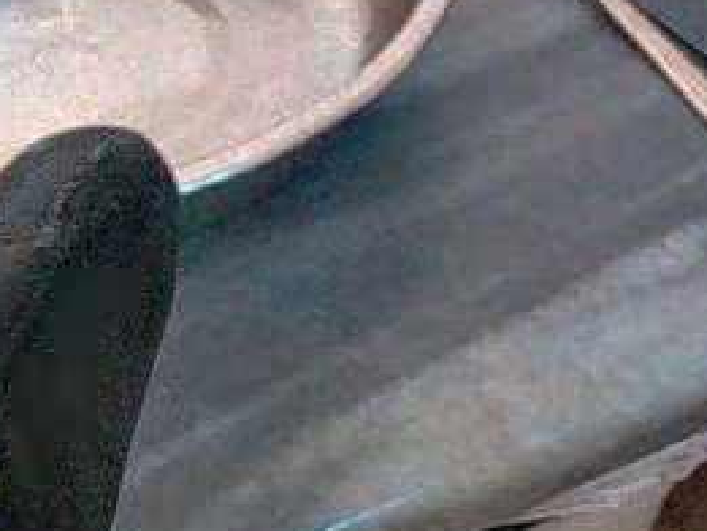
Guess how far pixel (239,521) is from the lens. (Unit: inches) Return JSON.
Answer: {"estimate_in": 6.1}
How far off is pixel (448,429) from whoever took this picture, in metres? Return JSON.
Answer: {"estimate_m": 0.164}
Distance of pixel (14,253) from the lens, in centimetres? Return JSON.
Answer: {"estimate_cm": 7.8}
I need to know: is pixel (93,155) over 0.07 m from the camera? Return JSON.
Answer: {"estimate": true}
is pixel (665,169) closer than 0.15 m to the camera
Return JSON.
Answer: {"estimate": false}
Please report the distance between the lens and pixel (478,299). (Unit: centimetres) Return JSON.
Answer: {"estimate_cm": 17.9}
